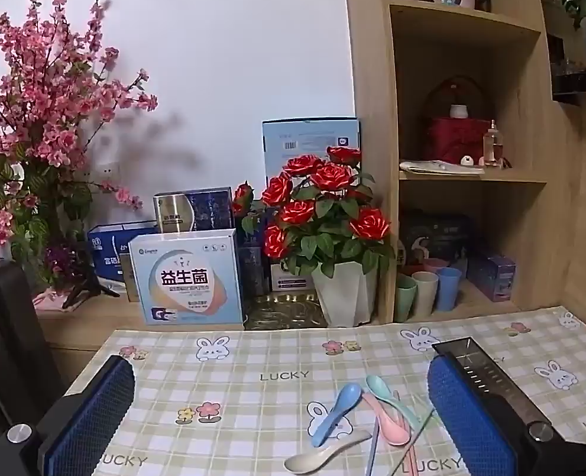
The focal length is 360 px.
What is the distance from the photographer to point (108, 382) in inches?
3.54

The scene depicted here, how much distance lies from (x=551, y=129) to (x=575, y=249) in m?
0.328

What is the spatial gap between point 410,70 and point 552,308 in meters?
0.791

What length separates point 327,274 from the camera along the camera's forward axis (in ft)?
2.431

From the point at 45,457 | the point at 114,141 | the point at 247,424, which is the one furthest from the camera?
the point at 114,141

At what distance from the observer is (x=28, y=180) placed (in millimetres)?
858

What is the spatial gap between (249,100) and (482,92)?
71.4 cm

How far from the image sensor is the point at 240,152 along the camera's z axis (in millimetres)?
1080

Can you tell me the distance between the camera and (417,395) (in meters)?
0.573

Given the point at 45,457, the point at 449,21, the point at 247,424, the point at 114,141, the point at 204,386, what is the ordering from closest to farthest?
the point at 45,457 < the point at 247,424 < the point at 204,386 < the point at 449,21 < the point at 114,141

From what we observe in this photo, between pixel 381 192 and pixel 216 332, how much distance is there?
0.504 meters

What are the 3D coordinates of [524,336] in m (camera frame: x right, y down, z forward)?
(0.544, 0.223, 0.706)

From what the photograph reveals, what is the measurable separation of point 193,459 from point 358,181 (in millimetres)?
592

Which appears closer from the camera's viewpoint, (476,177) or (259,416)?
(259,416)

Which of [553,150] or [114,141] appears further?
[114,141]

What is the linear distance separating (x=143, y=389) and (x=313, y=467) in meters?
0.363

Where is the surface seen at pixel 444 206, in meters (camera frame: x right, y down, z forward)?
(0.488, -0.105, 1.096)

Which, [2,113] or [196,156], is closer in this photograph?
[2,113]

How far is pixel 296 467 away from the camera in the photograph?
433 mm

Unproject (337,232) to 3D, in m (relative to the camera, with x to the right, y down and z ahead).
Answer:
(0.088, -0.011, 0.712)

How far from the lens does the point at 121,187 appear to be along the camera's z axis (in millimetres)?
1004

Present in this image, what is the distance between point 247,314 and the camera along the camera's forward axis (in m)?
0.959

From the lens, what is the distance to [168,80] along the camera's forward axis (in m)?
1.015
